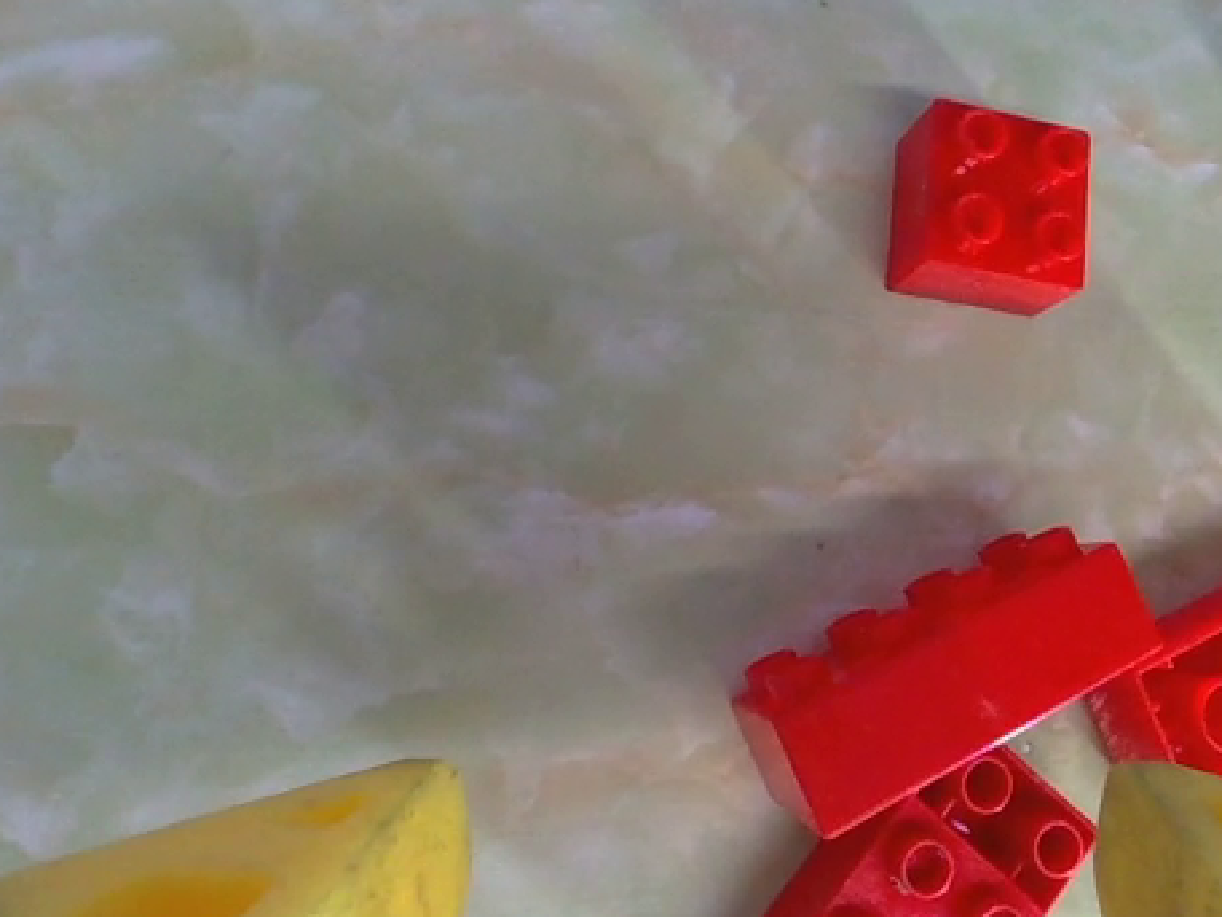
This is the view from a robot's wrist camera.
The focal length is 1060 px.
How wide does the hand have to open to take the lone red brick seen at 990,207? Don't use digits. -> Four centimetres
What's the camera's distance to the lone red brick seen at 990,207? Don't use digits. -> Nineteen centimetres
